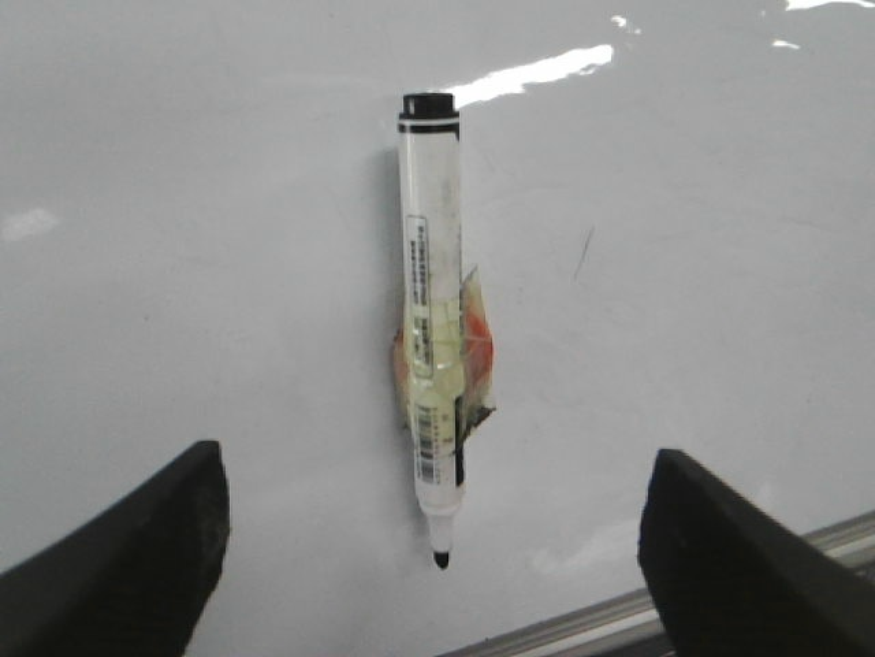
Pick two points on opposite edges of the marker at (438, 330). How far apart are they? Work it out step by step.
Actual size ≈ 1.6 cm
Endpoints: (403, 331), (460, 330)
Size in pixels = √((460 - 403)² + (331 - 330)²) = 57 px
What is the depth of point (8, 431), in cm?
19.1
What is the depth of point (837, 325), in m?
0.22
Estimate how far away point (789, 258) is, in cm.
21.4
